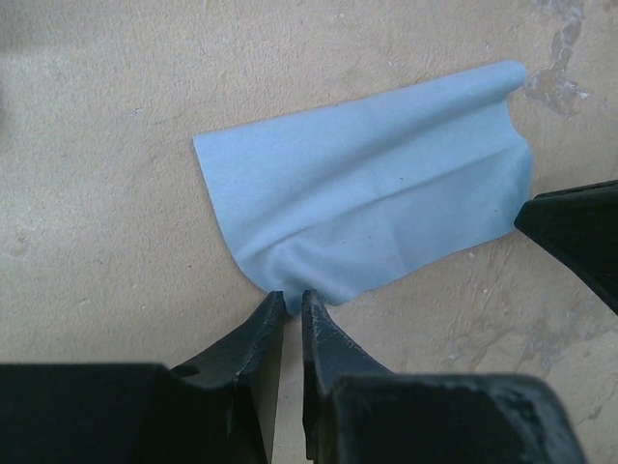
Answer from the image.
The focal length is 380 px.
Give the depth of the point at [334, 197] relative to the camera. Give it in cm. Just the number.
15.3
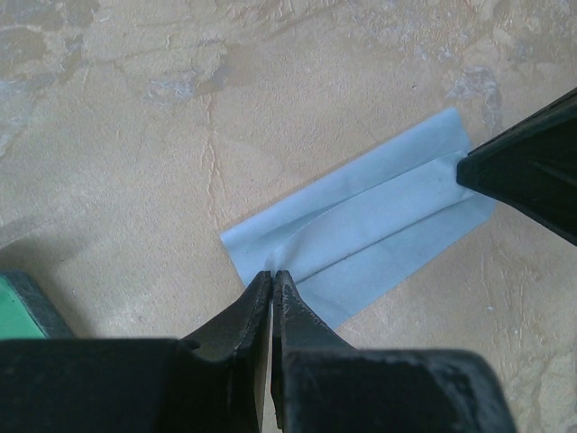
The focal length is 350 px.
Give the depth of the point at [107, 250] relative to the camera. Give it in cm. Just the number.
15.9
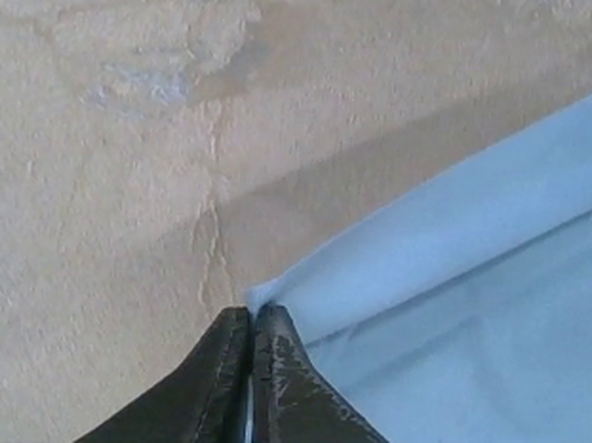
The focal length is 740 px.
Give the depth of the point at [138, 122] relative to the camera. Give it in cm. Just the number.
17.3
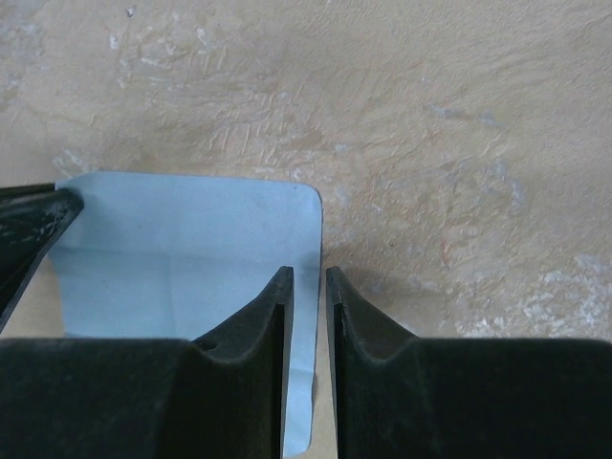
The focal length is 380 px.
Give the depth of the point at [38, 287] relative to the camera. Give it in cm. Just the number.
19.5
